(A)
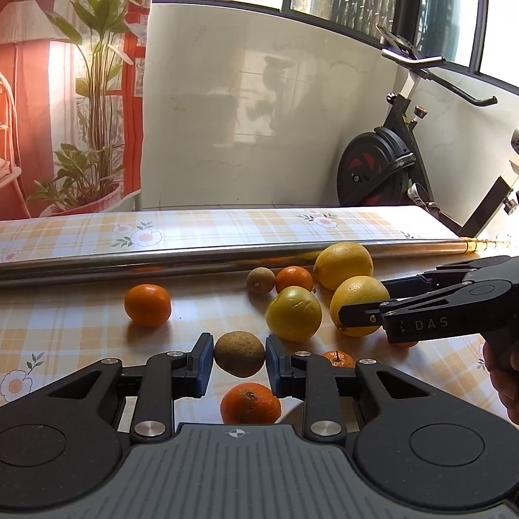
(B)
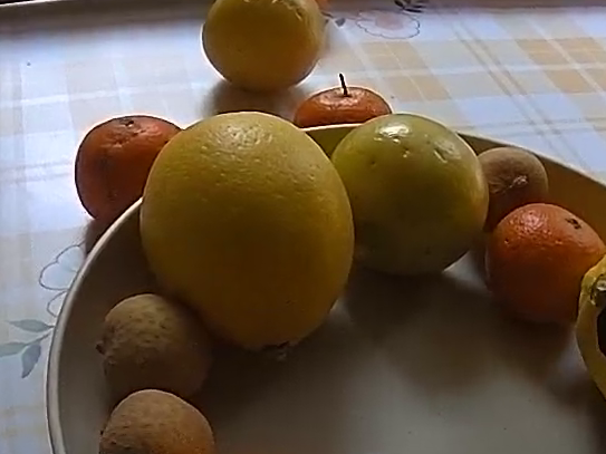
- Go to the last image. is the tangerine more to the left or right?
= left
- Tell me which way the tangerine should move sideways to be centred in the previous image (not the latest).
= right
